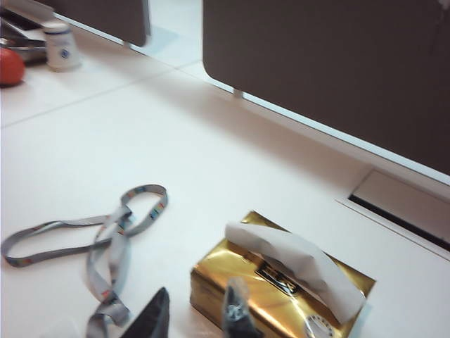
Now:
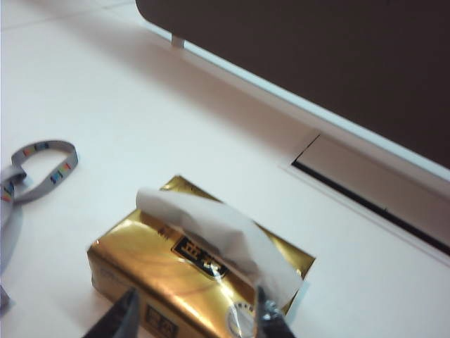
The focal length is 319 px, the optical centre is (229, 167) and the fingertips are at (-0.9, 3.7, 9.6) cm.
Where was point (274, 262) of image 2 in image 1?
[340, 282]
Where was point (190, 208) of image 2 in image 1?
[268, 237]
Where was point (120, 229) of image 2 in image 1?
[214, 254]
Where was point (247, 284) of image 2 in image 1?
[318, 301]
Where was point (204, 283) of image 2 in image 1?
[283, 298]
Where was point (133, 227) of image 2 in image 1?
[223, 253]
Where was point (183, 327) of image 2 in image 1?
[269, 333]
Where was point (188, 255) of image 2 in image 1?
[268, 276]
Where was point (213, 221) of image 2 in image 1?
[288, 248]
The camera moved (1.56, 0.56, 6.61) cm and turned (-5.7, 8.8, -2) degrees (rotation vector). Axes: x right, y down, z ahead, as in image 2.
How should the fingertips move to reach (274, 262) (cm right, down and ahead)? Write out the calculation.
Same point in image 1: (340, 282)
Lens distortion: small
Corrected for the turn = (340, 282) rotated by (5.7, -8.8, 2) degrees = (282, 246)
Shift in y = 246 - 262 = -16 px
Pixels from centre = 246 - 167 = 79 px
Depth = (focal length * move down - pixels from centre * move ahead) / shift = (319 * 0.56 - 79 * 6.61) / (-16) = (178.64 - 522.19) / (-16) = -343.55 / (-16) = 21.5 cm
Right of the camera = (x - centre x) * depth / focal length = (274 - 229) * 21.5 / 319 = 3.0 cm
Down from the camera = (y - centre y) * depth / focal length = (262 - 167) * 21.5 / 319 = 6.4 cm
Offset = (right, down, depth) - fingertips = (3.0, 6.4, 21.5) - (-0.9, 3.7, 9.6) = (3.9, 2.7, 11.9) cm
Between the fingers? no
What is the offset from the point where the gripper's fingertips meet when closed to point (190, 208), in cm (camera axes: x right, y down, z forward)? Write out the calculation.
Same point in image 1: (268, 237)
Lens distortion: small
Corrected for the turn = (268, 237) rotated by (5.7, -8.8, 2) degrees = (217, 204)
Shift in x = 217 - 190 = 27 px
Pixels from centre = 217 - 229 = -12 px
Depth = (focal length * move right - pixels from centre * move ahead) / shift = (319 * 1.56 - (-12) * 6.61) / 27 = (497.64 - (-79.32)) / 27 = 576.96 / 27 = 21.4 cm
Right of the camera = (x - centre x) * depth / focal length = (190 - 229) * 21.4 / 319 = -2.6 cm
Down from the camera = (y - centre y) * depth / focal length = (208 - 167) * 21.4 / 319 = 2.8 cm
Offset = (right, down, depth) - fingertips = (-2.6, 2.8, 21.4) - (-0.9, 3.7, 9.6) = (-1.7, -0.9, 11.8) cm
Between the fingers? no
